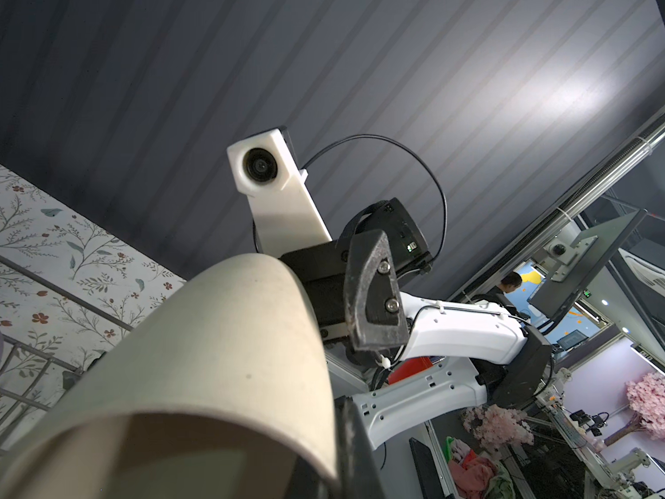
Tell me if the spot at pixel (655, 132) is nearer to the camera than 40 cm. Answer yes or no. no
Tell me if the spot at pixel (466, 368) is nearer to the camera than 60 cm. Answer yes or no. yes
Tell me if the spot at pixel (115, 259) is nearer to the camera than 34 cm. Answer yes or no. no
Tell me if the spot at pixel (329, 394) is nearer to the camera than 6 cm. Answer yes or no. no
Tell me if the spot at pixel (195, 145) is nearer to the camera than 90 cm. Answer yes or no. yes
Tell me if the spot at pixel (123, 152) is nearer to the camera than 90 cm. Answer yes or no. yes
